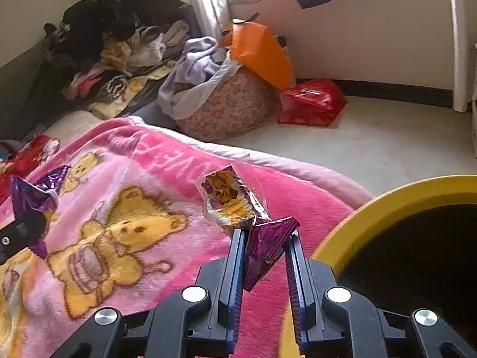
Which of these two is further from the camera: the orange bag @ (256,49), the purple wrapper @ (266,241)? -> The orange bag.
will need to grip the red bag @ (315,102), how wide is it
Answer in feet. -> About 1.2 feet.
